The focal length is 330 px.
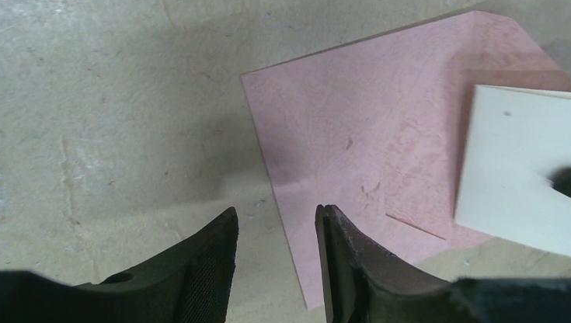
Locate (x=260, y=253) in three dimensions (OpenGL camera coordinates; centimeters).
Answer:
(-1.4, -5.1, -18.7)

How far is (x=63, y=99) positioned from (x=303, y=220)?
121 mm

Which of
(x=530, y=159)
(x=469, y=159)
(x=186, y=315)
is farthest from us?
(x=469, y=159)

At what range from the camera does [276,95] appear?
142mm

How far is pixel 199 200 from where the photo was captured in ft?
0.517

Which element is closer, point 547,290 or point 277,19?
point 547,290

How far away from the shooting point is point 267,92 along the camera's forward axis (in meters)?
0.141

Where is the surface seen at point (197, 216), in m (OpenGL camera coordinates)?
(-0.042, -0.026, -0.162)

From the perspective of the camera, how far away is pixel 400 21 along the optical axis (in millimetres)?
141

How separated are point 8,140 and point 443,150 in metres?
0.201

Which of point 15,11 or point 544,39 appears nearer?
point 15,11

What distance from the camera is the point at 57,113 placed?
0.122 meters

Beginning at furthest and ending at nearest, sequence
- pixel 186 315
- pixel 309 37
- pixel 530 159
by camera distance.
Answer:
pixel 530 159, pixel 309 37, pixel 186 315

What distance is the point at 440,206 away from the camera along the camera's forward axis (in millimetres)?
214

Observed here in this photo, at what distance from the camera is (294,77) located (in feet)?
0.460

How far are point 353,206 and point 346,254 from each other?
10.3 cm

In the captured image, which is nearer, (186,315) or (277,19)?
(186,315)

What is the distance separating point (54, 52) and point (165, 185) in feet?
0.208

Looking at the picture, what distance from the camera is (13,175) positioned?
0.422ft

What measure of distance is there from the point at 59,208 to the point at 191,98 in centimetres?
7.1

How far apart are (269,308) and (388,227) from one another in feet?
0.299

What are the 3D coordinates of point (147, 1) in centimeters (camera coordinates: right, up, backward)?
(-4.6, 5.4, -11.3)

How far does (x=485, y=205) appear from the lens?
18.8 cm
